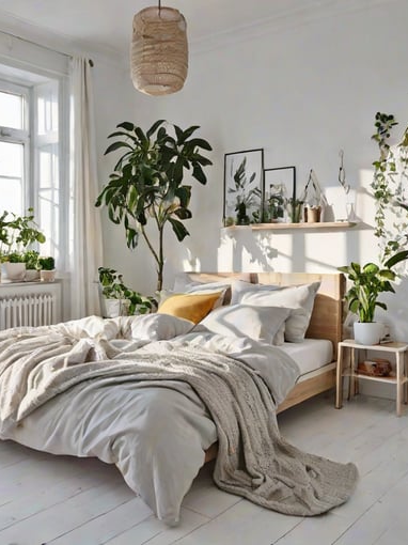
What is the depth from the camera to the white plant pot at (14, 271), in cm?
531.2
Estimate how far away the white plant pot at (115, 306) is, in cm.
522.7
